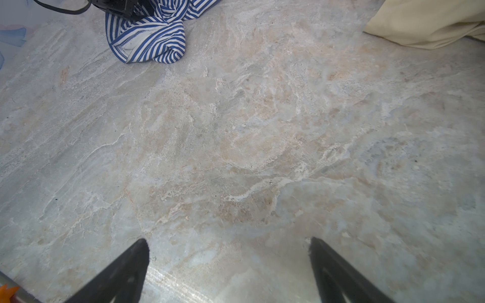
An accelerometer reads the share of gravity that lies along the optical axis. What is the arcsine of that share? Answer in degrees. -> about 68°
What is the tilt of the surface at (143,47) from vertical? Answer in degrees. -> about 55°
